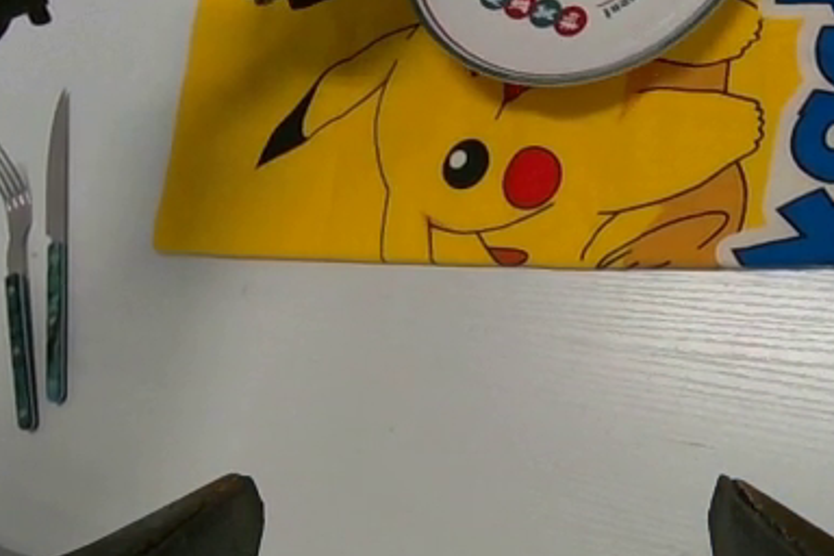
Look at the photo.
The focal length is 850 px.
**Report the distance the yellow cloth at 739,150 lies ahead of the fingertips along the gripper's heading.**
Around 0.284 metres to go.

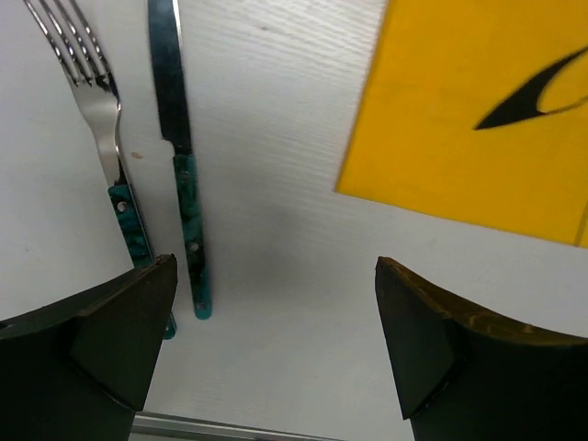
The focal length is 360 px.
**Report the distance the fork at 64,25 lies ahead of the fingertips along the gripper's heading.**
Around 0.113 metres to go.

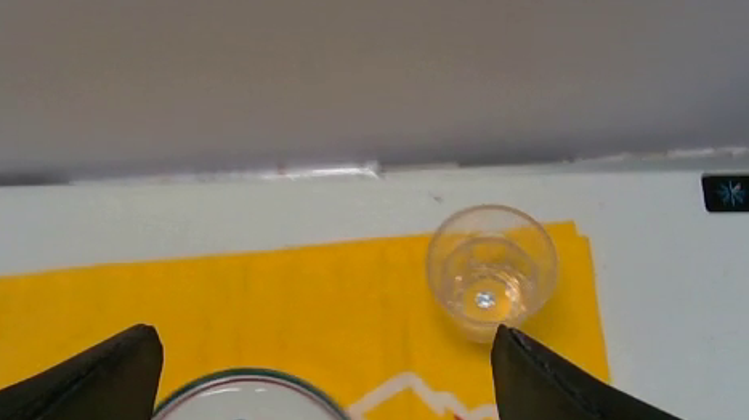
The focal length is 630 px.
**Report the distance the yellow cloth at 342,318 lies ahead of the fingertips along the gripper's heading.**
Around 0.205 metres to go.

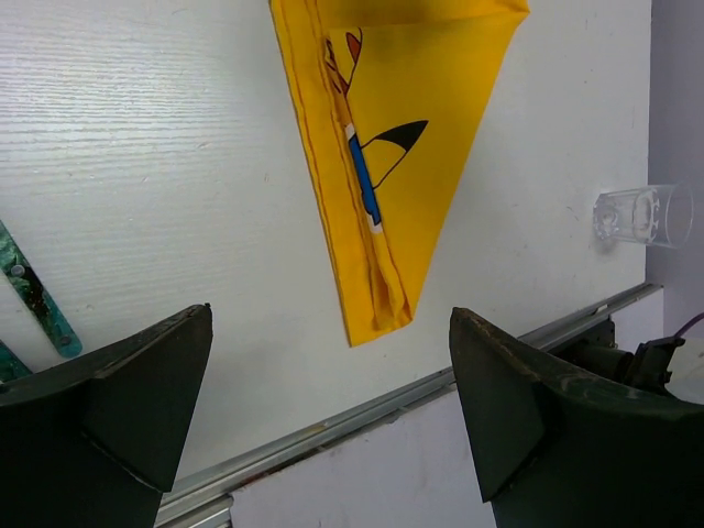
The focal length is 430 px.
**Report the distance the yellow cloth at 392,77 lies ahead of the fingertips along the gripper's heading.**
Around 0.274 metres to go.

